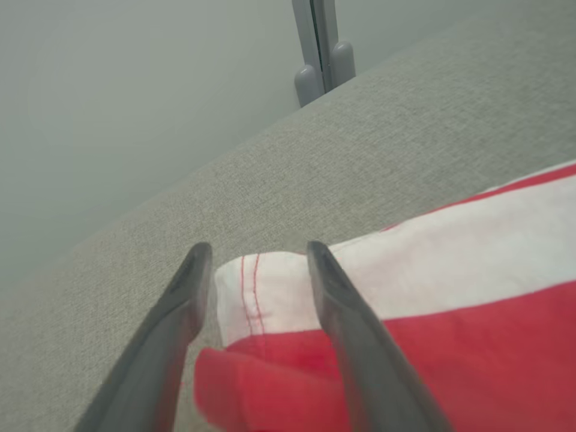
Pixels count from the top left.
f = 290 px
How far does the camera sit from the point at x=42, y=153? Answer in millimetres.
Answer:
approx. 353 mm
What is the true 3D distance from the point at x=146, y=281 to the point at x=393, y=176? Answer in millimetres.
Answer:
approx. 146 mm
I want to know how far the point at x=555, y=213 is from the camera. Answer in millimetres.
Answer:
approx. 106 mm
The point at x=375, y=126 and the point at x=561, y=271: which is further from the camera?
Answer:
the point at x=375, y=126
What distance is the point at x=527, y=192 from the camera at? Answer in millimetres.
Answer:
approx. 112 mm
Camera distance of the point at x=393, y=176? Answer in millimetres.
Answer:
approx. 159 mm
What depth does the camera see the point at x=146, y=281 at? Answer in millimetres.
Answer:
approx. 159 mm
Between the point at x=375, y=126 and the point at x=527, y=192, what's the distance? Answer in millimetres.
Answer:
approx. 96 mm
